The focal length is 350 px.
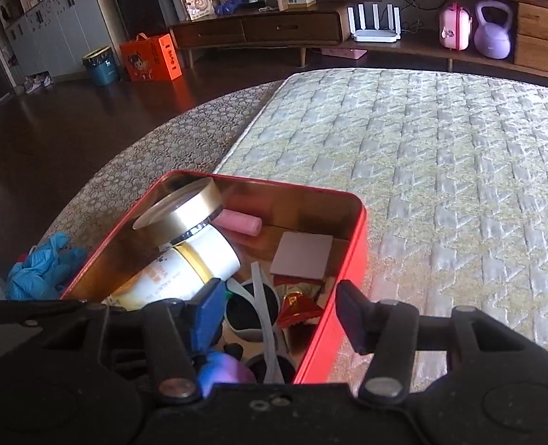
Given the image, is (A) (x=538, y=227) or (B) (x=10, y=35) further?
(B) (x=10, y=35)

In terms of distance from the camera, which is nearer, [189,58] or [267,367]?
[267,367]

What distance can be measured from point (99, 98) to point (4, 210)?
3.726ft

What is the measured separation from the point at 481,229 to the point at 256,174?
23.4 centimetres

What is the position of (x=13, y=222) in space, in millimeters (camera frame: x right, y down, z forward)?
(-1278, 18, 1371)

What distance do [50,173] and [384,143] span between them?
1.825m

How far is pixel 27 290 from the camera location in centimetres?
26.4

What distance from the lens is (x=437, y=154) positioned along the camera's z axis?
341 millimetres

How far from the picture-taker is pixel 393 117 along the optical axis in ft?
1.334

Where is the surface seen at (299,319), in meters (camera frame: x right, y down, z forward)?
(0.015, 0.061, 0.214)

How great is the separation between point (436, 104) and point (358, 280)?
0.304 metres

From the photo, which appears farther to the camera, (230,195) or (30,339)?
(230,195)

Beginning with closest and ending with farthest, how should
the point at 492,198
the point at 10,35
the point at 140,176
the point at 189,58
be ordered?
the point at 492,198, the point at 140,176, the point at 189,58, the point at 10,35

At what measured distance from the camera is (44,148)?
1875 millimetres

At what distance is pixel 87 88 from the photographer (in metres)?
2.558

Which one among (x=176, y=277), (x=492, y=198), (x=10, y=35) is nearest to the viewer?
(x=176, y=277)

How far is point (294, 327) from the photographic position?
0.753ft

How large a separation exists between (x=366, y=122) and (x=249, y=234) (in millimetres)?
220

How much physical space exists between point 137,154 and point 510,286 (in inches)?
19.07

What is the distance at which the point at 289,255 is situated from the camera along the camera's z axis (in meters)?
0.266

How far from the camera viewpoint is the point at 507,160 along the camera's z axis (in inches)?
12.30

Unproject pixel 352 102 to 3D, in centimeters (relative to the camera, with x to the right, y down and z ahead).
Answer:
(10.5, -16.1, 44.2)

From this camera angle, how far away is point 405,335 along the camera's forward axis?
7.5cm
